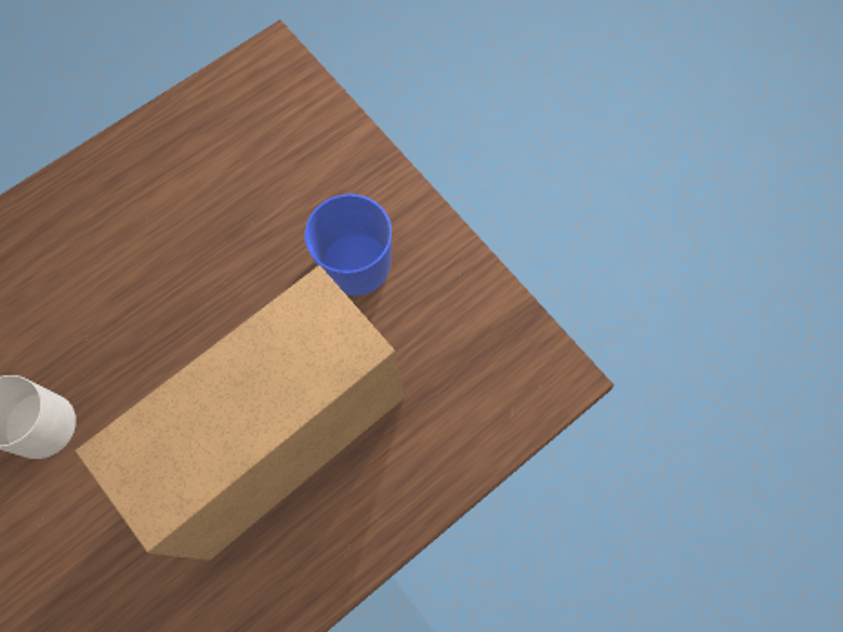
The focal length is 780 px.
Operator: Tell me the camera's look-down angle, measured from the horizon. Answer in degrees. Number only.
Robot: 71
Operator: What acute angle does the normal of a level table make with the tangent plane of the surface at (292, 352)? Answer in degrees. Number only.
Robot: 90
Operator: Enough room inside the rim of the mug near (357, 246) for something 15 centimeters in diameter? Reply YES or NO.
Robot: NO
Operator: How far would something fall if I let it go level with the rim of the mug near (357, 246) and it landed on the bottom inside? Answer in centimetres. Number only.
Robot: 8
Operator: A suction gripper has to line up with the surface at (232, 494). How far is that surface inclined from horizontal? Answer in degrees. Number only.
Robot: 89
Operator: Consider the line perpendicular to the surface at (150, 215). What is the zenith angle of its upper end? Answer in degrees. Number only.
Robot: 0
